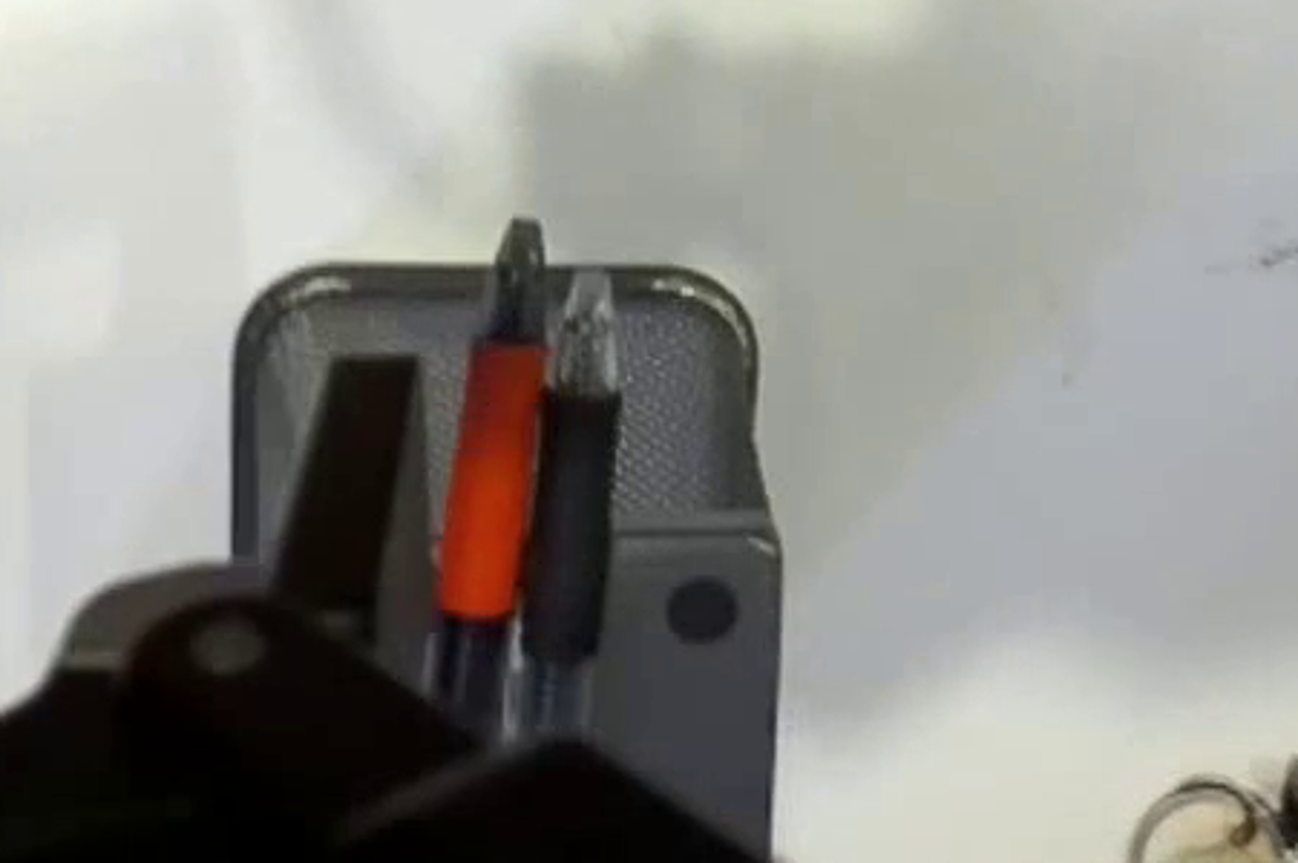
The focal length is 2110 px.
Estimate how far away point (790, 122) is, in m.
0.399
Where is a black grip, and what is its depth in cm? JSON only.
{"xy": [574, 473], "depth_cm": 28.0}
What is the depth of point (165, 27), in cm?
38.0
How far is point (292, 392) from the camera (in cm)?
38.8
